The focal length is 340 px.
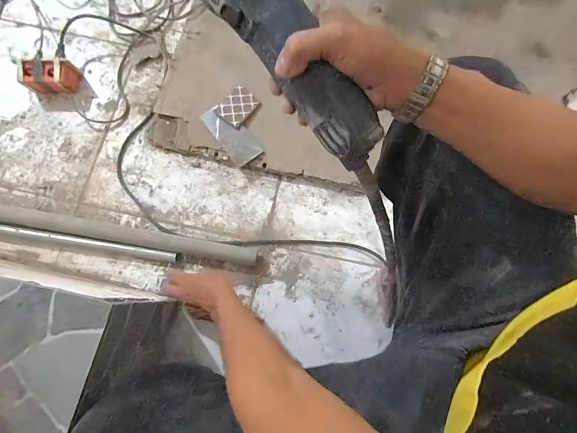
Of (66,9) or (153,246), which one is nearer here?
(153,246)

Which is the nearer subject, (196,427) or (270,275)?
(196,427)

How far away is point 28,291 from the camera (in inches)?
16.39

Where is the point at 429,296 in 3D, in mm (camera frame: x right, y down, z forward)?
(173, 98, 413)

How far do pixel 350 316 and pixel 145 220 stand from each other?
1.548ft

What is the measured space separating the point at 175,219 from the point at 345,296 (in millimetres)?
395

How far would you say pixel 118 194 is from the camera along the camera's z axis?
0.727m

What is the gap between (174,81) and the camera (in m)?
0.776

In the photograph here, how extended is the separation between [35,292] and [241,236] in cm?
37.2

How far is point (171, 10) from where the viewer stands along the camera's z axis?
83.7 cm

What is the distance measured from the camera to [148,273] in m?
0.694

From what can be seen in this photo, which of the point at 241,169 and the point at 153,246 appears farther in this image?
the point at 241,169

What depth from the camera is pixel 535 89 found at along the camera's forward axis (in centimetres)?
80.6

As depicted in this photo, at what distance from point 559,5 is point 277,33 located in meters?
0.990

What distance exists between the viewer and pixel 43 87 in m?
0.746

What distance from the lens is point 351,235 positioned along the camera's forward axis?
0.727m

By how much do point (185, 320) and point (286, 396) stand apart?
18.09 inches

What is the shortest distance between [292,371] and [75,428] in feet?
0.874

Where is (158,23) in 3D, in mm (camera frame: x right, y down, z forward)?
(-318, -473, 827)

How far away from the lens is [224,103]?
0.755 metres

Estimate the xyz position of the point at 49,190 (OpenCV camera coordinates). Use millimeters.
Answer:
(-513, -55, 723)

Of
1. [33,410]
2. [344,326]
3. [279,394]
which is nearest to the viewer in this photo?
[279,394]

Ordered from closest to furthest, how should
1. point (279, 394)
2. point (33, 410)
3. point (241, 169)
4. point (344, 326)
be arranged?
1. point (279, 394)
2. point (33, 410)
3. point (344, 326)
4. point (241, 169)
